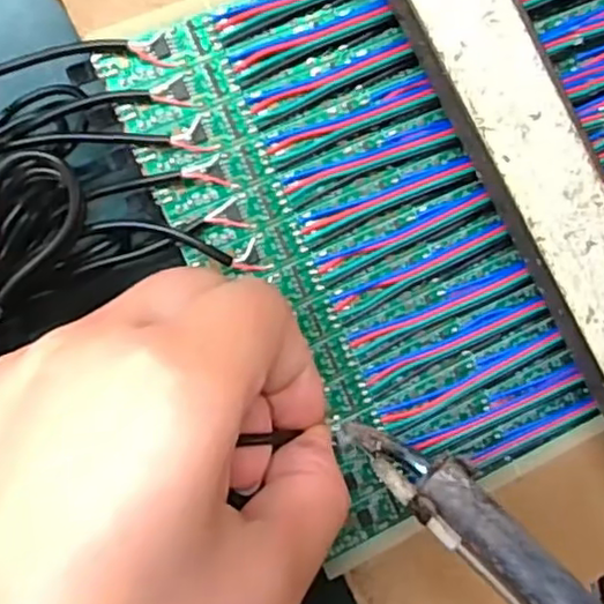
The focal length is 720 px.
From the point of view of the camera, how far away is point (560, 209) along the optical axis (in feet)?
0.61

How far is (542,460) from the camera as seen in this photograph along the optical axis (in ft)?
0.73

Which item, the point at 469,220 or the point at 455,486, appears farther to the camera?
the point at 469,220

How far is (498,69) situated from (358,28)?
1.63 inches

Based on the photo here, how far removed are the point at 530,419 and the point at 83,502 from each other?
14.2 cm

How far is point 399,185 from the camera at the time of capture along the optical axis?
20.3 centimetres

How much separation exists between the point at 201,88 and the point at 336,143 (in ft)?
0.13

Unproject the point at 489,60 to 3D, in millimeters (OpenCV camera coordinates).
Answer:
(49, -63, 179)

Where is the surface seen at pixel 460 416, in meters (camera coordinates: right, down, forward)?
(0.048, 0.034, 0.216)

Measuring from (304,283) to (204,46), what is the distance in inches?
2.76

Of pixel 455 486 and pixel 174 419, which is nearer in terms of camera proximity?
pixel 174 419

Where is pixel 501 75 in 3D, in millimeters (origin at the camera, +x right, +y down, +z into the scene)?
(52, -59, 180)

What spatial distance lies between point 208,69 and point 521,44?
0.274 ft

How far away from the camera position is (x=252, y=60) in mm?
191

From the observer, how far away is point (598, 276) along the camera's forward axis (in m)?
0.19

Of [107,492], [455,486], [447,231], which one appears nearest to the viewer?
[107,492]

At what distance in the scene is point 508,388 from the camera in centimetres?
21.8

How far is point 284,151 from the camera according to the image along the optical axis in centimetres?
19.7

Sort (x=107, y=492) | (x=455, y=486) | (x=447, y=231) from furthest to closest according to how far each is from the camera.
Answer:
(x=447, y=231)
(x=455, y=486)
(x=107, y=492)

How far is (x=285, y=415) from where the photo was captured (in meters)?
0.19

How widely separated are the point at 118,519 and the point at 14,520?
19 millimetres

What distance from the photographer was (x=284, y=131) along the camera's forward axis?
0.643 ft

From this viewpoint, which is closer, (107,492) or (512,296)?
(107,492)
